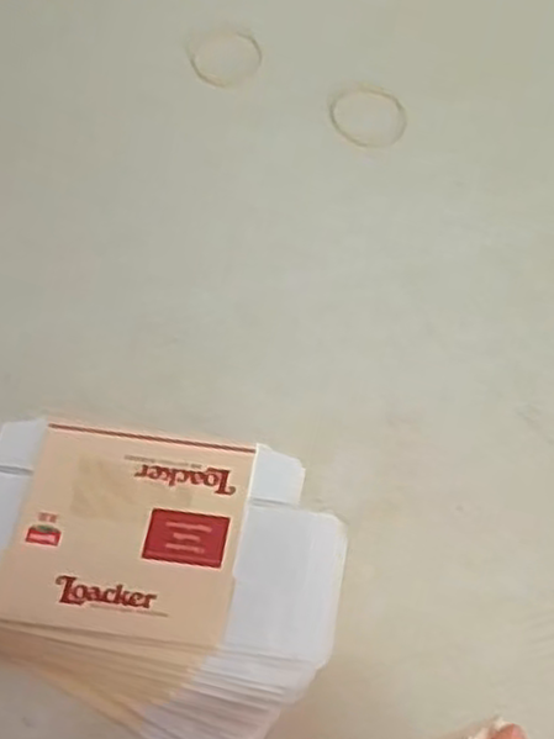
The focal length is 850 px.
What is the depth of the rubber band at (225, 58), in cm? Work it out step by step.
Edge pixels: (189, 58), (262, 58)
True span ≈ 4.9 cm
Span in pixels = 262 - 189 = 73 px
Depth = focal length · true span / span in pixels = 850 · 4.9 / 73 = 57.1 cm
